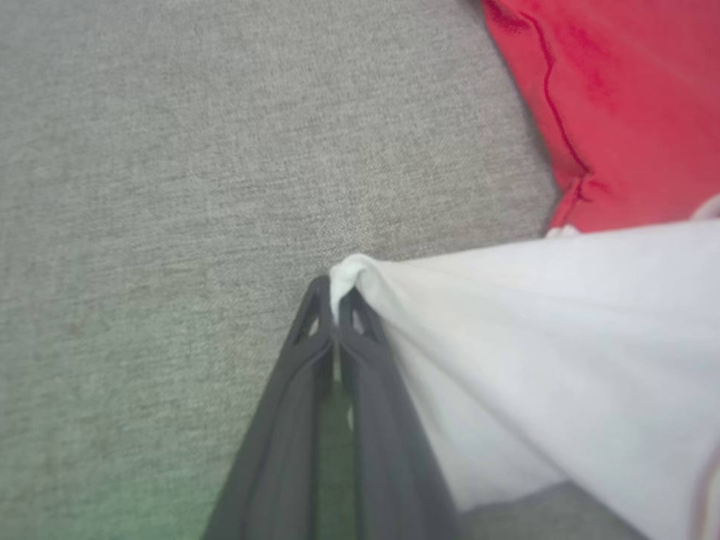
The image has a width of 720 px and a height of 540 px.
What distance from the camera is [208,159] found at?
0.109 m

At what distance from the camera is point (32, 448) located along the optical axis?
0.085 metres

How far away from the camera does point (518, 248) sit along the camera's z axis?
99 millimetres

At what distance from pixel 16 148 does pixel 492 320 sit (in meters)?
0.161

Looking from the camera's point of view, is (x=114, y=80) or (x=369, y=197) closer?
(x=369, y=197)

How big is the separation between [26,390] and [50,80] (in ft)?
0.370

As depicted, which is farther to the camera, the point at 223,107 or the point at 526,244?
the point at 223,107

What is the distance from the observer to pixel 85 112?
0.392 ft

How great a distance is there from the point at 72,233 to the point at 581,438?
14.6cm

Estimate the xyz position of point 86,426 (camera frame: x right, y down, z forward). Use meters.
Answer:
(-0.066, 0.038, 0.086)

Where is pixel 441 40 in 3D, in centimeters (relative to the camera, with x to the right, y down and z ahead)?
(2.8, -7.9, 12.2)

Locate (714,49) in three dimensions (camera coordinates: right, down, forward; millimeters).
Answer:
(125, -78, 120)

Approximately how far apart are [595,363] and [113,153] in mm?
151

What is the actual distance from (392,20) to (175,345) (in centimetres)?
12.8

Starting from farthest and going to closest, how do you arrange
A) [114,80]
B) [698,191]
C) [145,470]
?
[114,80] > [698,191] > [145,470]

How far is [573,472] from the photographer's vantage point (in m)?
0.085

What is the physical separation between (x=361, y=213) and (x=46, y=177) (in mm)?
101

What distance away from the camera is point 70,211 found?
0.105 m

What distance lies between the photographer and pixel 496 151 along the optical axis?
0.346 feet

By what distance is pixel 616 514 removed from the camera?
0.275 ft

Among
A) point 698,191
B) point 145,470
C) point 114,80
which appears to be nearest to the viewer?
point 145,470

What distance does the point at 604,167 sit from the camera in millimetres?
104

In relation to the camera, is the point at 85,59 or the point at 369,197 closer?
the point at 369,197
